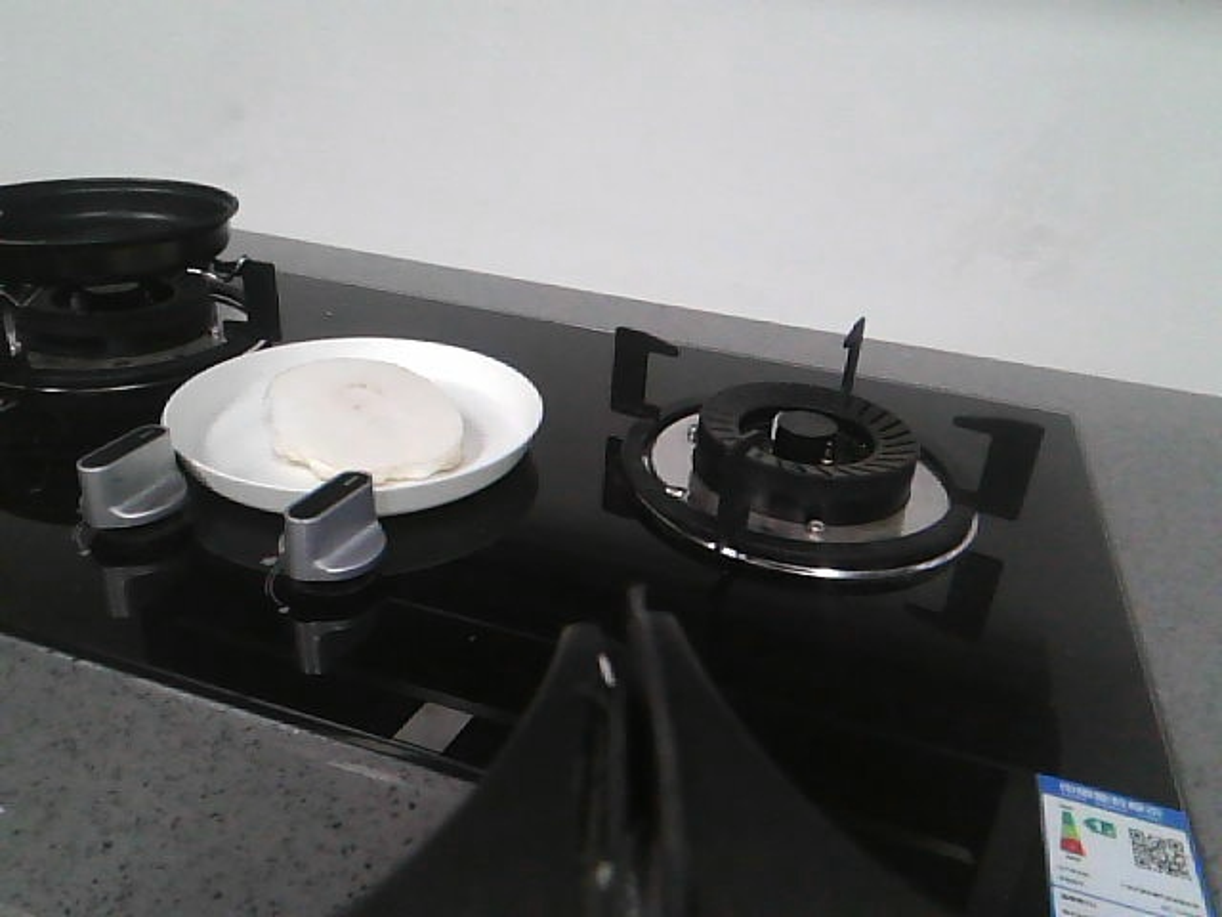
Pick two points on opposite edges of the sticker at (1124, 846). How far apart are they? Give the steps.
Real size ≈ 4.7 cm
Endpoints: (1045, 846), (1192, 846)
Size in the image = 1192 − 1045 = 147 px
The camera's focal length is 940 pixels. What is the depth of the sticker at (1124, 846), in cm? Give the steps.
Distance from the camera = focal length × real size / size in the image = 940 × 4.7 / 147 = 30.1 cm
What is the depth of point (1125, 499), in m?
0.515
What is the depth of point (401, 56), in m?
0.742
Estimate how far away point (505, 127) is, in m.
0.741
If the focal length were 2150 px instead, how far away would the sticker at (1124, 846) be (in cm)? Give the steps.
Distance from the camera = focal length × real size / size in the image = 2150 × 4.7 / 147 = 68.7 cm
